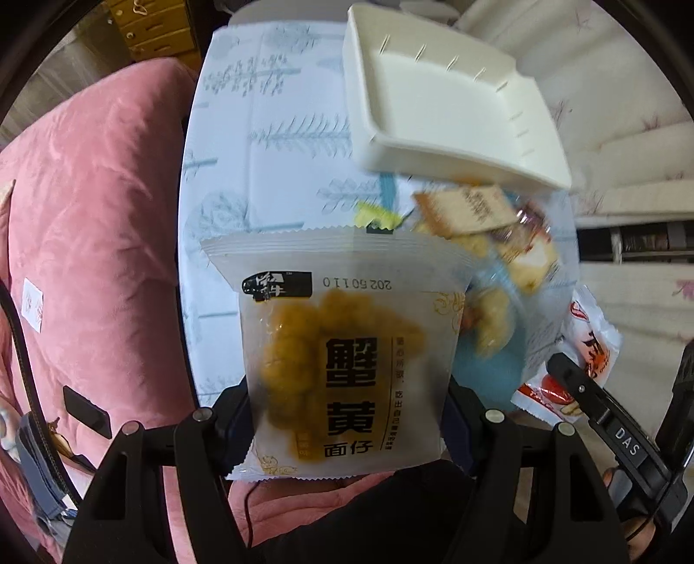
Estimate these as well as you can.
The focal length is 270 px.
camera depth of point (x=403, y=413): 8.8 cm
point (x=185, y=239) depth: 23.9 cm
the round table at (x=269, y=143) z distance from camera: 25.4 cm
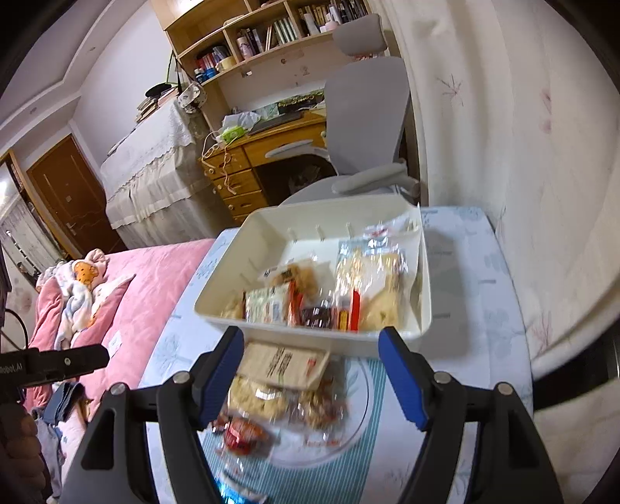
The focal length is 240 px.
camera depth of the tan packet at (x=285, y=365): 27.4 cm
the white bin at (x=326, y=341) depth: 25.3 cm
point (x=294, y=161) z distance from camera: 161.9 cm
